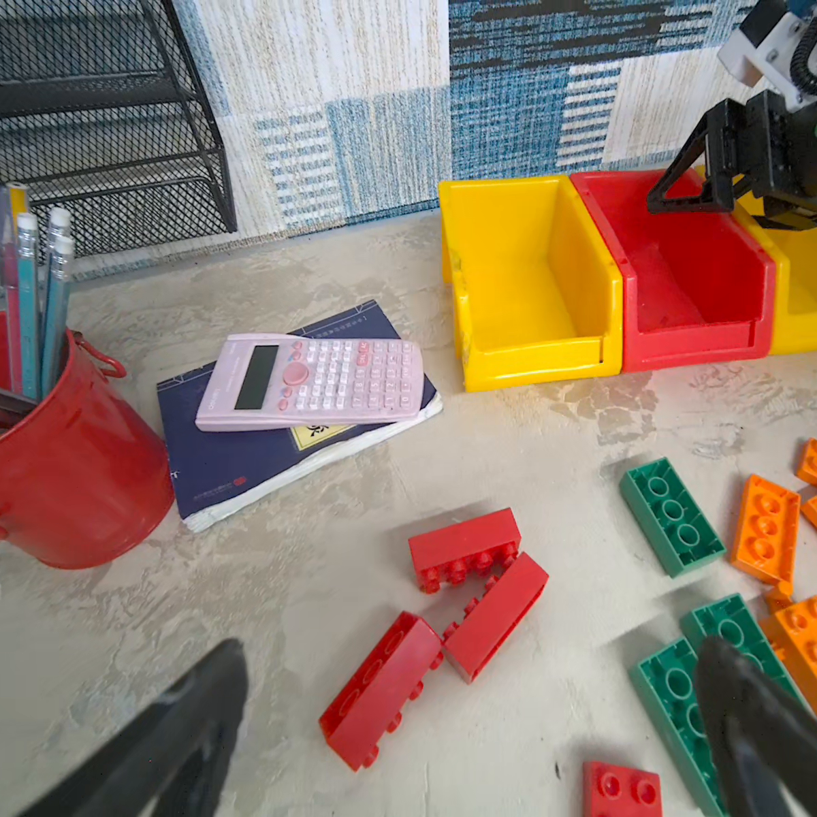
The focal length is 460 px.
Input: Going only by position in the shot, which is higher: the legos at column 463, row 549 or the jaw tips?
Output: In the shot, the legos at column 463, row 549 appears higher than the jaw tips.
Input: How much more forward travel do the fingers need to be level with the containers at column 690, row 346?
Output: That'd be 10.2 inches.
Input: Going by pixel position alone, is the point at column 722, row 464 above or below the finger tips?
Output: The point at column 722, row 464 appears above the finger tips in the photo.
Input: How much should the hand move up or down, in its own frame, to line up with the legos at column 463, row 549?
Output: For the arm to point straight at the legos at column 463, row 549, its up/down shift in the end effector's frame is 4.1 inches down.
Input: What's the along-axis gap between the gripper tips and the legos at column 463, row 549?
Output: The legos at column 463, row 549 is 5.4 inches ahead.
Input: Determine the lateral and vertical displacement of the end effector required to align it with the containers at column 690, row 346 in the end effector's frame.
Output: Move 6.7 inches to the right and 1.4 inches down.
